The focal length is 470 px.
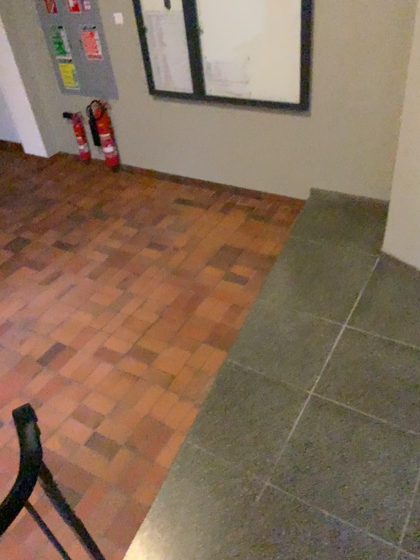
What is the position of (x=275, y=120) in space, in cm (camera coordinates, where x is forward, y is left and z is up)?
(379, -54, 124)

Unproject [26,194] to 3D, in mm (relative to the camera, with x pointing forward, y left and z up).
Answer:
(4906, 1917, 832)

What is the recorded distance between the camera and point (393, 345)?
2.63 meters

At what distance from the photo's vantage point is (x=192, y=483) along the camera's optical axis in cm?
214

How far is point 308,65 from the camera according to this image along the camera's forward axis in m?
3.39

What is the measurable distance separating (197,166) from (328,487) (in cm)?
321

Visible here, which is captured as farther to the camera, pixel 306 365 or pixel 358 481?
pixel 306 365

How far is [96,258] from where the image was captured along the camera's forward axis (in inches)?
152

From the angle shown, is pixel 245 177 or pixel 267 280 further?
pixel 245 177

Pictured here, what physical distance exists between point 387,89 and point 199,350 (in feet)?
7.19

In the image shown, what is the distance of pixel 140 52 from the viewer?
4.08m

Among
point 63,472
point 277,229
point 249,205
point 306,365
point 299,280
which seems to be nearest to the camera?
point 63,472

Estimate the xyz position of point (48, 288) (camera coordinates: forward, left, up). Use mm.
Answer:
(3619, 1245, -114)

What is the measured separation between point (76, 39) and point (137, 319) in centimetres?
287

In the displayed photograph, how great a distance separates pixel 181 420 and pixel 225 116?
2.60 meters

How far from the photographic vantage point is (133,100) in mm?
4465

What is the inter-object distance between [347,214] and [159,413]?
7.21 feet

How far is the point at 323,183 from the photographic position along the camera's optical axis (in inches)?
154

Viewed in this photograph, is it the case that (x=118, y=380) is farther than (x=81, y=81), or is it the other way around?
(x=81, y=81)

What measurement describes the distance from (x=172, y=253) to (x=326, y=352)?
5.33 ft

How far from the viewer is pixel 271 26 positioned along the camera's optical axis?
3.36 metres

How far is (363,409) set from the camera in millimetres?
2340

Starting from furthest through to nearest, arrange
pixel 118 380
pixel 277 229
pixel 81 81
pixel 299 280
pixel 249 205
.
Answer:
pixel 81 81 > pixel 249 205 > pixel 277 229 > pixel 299 280 > pixel 118 380
